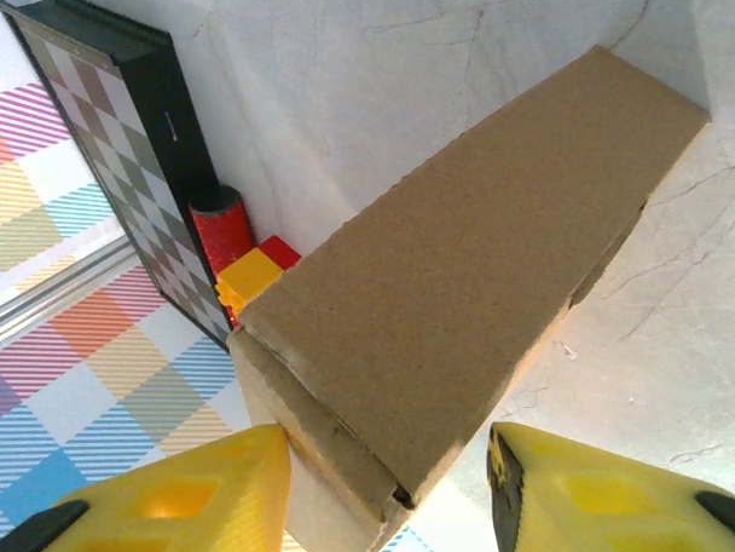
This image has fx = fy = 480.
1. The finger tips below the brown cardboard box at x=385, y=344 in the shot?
yes
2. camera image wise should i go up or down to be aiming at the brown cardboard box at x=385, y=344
up
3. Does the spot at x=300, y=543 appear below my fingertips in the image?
yes
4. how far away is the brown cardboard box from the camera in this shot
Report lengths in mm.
82
